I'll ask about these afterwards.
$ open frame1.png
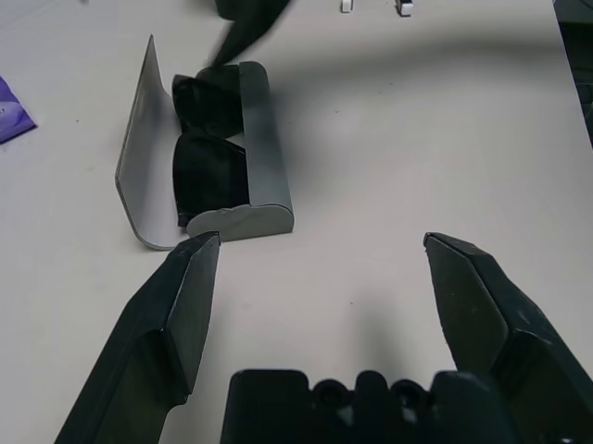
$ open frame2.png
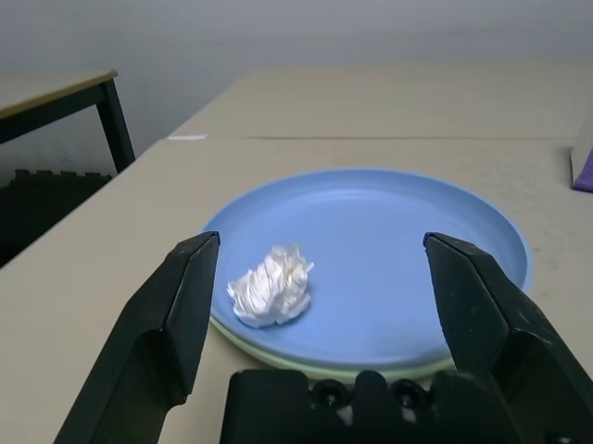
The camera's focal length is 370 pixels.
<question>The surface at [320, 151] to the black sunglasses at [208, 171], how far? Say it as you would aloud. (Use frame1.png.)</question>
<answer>eight centimetres</answer>
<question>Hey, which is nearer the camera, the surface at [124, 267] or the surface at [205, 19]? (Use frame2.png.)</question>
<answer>the surface at [124, 267]</answer>
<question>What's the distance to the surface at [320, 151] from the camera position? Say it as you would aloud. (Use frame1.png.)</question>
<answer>twenty-four centimetres</answer>
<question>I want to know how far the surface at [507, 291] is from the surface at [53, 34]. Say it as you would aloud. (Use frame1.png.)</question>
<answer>forty-nine centimetres</answer>
